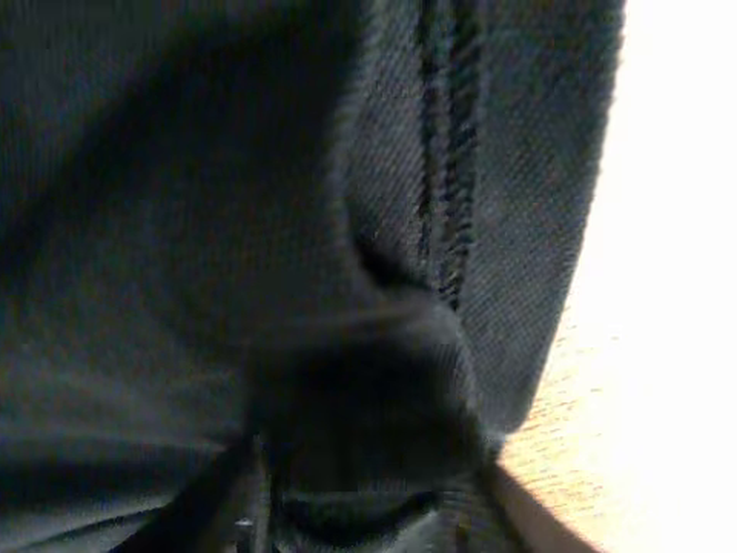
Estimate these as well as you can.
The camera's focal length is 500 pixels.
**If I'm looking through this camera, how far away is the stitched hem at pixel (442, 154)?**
6.2 cm

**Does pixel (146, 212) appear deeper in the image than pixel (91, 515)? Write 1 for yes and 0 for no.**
0

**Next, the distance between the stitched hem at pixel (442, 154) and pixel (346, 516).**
6.7 cm

